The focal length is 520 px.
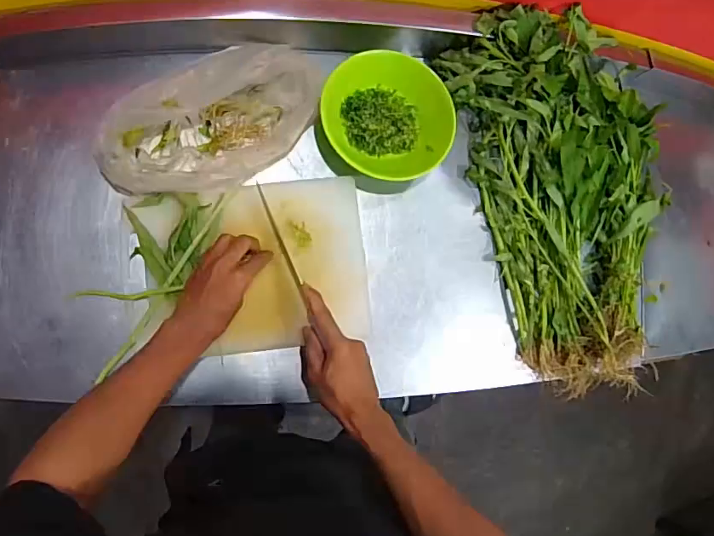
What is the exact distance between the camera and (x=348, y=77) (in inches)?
25.96

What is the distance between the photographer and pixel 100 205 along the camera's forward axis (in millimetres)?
599

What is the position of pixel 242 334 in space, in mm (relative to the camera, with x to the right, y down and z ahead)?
(-139, 82, 629)

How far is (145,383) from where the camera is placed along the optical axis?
1.485 ft

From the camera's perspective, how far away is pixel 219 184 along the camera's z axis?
0.62 meters

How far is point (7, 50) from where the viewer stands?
22.82 inches

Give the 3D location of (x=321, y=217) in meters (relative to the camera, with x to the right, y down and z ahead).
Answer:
(-0.044, -0.064, 0.654)

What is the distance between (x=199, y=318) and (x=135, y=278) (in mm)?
142

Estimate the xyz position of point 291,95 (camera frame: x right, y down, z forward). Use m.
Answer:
(-0.080, -0.216, 0.626)

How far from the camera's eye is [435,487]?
0.47m

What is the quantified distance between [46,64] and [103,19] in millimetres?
125

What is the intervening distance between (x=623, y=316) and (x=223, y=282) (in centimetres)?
55.2

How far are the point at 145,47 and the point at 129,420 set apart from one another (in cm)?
51.2

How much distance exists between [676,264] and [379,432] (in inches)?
24.74

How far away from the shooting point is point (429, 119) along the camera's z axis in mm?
663

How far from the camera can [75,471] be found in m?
0.35

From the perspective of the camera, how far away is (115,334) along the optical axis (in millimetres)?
590
